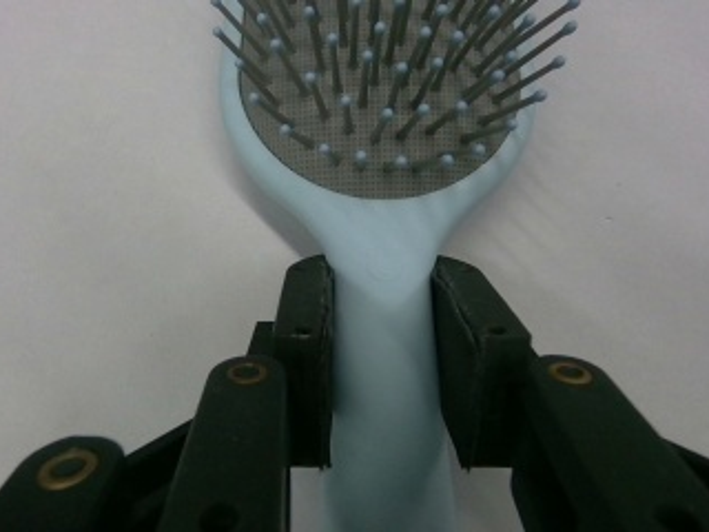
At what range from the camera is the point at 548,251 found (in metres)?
0.116

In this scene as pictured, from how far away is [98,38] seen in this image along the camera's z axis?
0.413ft

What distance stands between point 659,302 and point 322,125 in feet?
0.290

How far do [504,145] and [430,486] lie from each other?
61 mm

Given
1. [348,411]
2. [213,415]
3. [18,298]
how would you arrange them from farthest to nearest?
[18,298] → [348,411] → [213,415]

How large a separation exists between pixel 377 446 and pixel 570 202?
0.078 meters

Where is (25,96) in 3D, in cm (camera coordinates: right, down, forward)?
(-8.6, -4.4, 12.1)

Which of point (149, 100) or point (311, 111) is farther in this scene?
point (149, 100)

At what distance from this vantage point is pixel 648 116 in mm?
125

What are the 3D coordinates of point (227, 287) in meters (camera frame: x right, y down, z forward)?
(-0.030, 0.005, 0.112)

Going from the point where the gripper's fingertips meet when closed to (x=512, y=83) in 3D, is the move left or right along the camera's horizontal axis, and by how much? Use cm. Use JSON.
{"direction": "right", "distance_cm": 2.3}

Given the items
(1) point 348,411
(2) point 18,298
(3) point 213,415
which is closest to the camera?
(3) point 213,415

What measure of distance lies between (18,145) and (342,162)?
0.294ft

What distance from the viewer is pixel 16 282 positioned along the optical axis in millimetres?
111

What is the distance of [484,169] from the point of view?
0.288ft

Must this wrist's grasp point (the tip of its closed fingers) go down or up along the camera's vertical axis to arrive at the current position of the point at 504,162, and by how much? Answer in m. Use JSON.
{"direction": "up", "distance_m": 0.025}

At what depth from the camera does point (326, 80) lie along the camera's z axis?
0.282 ft

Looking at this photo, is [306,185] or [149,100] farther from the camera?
[149,100]

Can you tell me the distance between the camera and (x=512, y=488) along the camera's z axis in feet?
0.235

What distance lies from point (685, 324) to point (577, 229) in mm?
32

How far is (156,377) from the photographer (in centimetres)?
10.7

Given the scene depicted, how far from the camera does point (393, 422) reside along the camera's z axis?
0.080 metres

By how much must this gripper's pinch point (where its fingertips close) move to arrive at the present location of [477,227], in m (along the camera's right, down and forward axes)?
(0.025, -0.016, 0.005)

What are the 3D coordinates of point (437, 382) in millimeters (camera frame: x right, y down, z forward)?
(14, 20, 84)

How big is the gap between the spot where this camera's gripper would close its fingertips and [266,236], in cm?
3.0

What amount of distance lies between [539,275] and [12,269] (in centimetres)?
12.5

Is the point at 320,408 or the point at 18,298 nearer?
the point at 320,408
